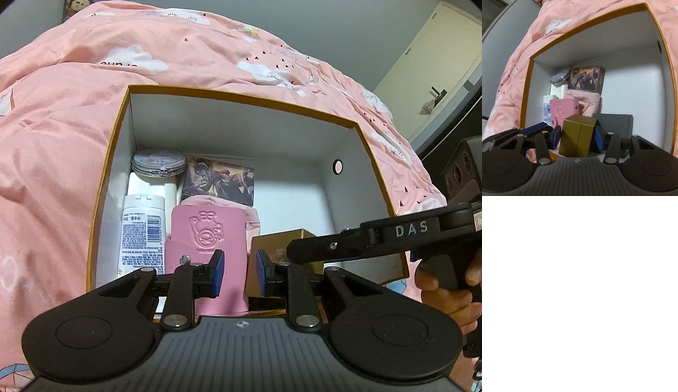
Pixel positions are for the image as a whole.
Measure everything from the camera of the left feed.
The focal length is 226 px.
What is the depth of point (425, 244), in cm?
9.1
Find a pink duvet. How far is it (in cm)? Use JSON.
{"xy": [75, 150], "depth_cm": 18.3}
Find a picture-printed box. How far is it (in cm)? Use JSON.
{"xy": [219, 180], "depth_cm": 27.9}
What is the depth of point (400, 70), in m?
1.714
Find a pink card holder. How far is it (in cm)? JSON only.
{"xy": [205, 235], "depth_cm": 20.5}
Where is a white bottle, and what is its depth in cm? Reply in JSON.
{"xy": [141, 235], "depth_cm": 19.3}
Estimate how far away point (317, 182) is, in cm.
35.5
